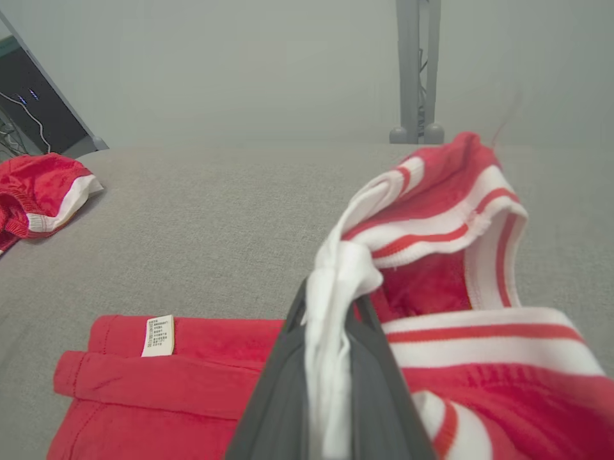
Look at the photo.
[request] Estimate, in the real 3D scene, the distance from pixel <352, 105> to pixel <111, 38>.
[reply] Somewhere around 58.0 cm.
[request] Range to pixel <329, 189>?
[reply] Roughly 35.1 cm.
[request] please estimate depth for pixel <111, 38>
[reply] I'd estimate 76.9 cm.
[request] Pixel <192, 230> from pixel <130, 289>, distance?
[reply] I'd say 8.2 cm.
